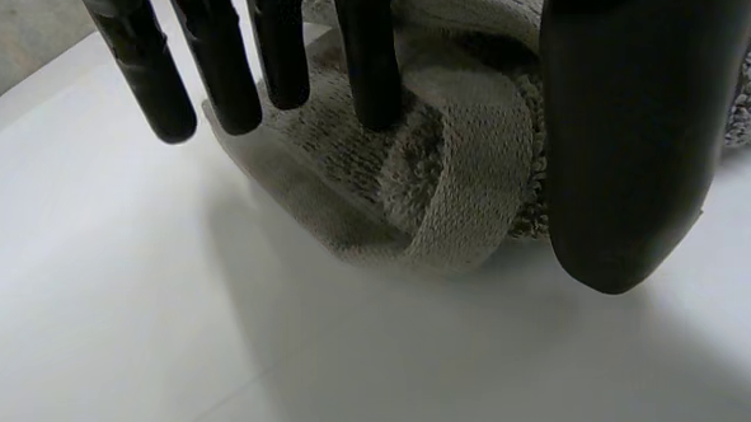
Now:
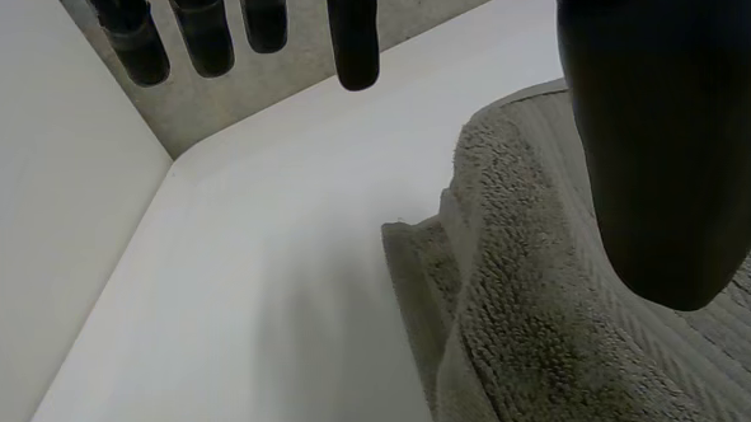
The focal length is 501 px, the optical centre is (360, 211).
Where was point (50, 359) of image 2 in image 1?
out of view
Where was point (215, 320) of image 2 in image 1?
[20, 269]
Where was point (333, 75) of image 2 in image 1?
out of view
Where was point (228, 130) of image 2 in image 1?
[33, 77]
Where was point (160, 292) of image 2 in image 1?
out of view
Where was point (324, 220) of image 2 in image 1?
[137, 137]
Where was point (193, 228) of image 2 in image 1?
out of view
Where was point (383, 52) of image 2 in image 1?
out of view
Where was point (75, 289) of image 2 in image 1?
out of view
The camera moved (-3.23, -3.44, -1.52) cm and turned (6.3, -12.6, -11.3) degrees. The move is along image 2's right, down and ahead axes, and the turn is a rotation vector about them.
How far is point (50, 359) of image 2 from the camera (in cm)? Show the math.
Match in image 1: out of view, so can't triangulate
Depth by eye ≈ 32.4 cm
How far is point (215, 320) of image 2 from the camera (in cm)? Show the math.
Match in image 1: (20, 269)
Lens distortion: small
With the camera's turn undone = (20, 269) rotated by (-6.3, 12.6, 11.3) degrees = (150, 265)
Parallax in x = 150 - 215 = -65 px
Pixels from centre = 150 - 360 = -210 px
Depth = (focal length * move right - pixels from centre * move ahead) / parallax = (501 * (-3.23) - (-210) * (-1.52)) / (-65) = (-1618.23 - 319.2) / (-65) = -1937.43 / (-65) = 29.8 cm
